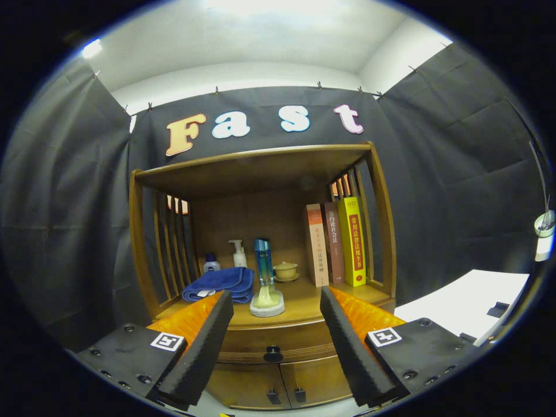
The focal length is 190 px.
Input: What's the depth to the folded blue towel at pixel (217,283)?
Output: 48.0 cm
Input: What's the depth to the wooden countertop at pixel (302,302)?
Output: 43.1 cm
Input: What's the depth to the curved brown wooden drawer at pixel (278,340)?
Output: 31.2 cm
